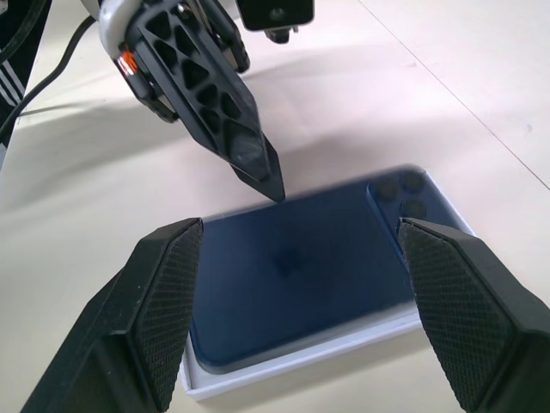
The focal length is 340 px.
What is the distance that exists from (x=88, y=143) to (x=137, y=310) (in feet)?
0.895

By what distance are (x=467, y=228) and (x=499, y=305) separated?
6.67 inches

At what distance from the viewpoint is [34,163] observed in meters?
0.275

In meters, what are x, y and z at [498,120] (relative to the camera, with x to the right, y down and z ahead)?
(0.194, -0.073, 0.284)

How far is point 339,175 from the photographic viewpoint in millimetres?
248

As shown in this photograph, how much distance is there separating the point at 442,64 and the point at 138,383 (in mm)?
387

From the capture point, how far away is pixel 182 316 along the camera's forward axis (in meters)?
0.079

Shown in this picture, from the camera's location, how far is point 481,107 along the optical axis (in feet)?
0.974

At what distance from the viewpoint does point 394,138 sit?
0.274 m

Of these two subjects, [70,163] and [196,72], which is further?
[70,163]

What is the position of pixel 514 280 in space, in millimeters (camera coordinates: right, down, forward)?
(47, 14, 65)

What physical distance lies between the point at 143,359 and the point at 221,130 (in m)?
0.096

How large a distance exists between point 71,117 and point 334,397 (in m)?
0.318

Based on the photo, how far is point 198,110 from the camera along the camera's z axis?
0.439ft

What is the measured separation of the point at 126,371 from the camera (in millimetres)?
60

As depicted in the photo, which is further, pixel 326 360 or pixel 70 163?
pixel 70 163

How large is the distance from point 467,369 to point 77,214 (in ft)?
0.807

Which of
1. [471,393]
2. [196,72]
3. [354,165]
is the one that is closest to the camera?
[471,393]

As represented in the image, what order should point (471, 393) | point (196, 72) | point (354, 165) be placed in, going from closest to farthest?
point (471, 393) < point (196, 72) < point (354, 165)

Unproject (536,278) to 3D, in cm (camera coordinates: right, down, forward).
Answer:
(15.3, 4.1, 19.1)

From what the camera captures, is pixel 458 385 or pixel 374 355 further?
pixel 374 355

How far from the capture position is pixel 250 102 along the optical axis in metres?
0.139

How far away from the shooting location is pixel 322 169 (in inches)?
9.98
